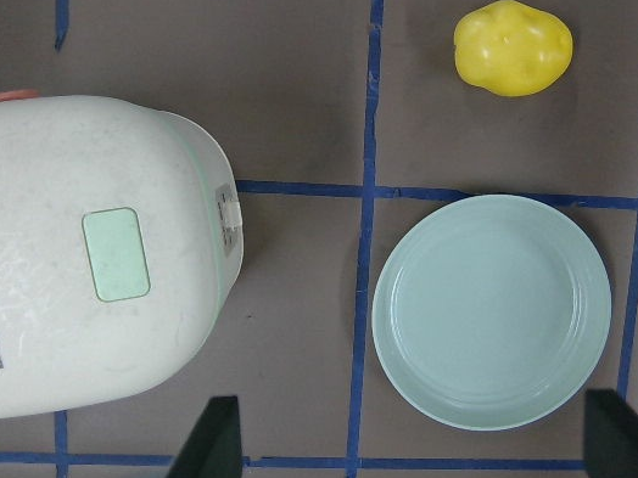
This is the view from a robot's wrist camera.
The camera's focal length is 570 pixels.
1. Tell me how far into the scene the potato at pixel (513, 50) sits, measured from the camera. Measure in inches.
16.4 in.
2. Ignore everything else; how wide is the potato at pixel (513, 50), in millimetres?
91 mm.
